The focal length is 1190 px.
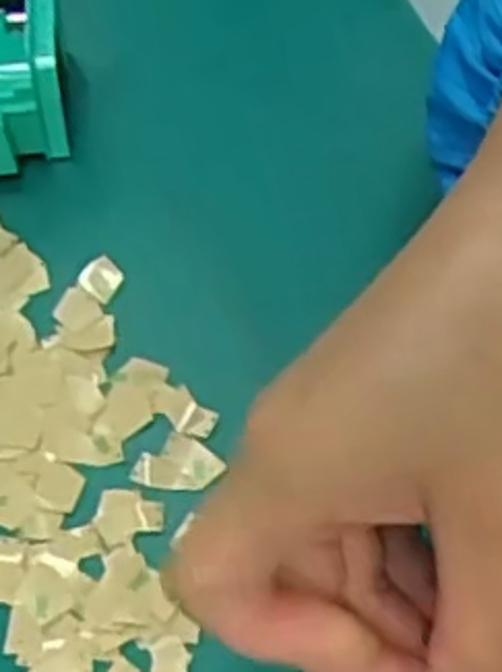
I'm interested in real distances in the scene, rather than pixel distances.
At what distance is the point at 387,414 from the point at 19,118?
0.715 ft

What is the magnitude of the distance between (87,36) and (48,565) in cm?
20.3

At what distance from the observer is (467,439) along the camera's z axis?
240 mm

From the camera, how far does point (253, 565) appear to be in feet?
0.85

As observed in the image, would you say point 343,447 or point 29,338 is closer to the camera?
point 343,447

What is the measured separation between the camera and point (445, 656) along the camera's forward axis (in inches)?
10.03

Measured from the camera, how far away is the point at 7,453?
14.88 inches

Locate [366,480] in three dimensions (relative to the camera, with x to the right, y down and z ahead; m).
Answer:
(0.024, 0.030, 0.246)

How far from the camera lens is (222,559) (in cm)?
25.6

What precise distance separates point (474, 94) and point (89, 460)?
164mm

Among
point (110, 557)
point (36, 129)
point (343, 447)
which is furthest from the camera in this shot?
point (36, 129)

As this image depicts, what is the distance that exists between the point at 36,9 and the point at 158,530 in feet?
0.62

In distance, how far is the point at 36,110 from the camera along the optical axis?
16.20 inches

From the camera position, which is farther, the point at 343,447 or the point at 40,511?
the point at 40,511

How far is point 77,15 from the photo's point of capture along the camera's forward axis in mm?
452

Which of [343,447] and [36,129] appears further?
[36,129]

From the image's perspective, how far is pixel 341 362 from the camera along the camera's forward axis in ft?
0.83

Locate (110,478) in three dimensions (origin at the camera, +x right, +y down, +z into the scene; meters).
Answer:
(-0.044, 0.045, 0.376)

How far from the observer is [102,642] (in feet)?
1.15

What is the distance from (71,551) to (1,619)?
28 millimetres

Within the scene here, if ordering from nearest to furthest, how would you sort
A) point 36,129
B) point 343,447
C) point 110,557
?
1. point 343,447
2. point 110,557
3. point 36,129

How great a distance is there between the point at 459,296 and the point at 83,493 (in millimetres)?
166

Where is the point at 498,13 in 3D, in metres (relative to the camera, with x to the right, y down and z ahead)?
(0.066, -0.086, 0.313)
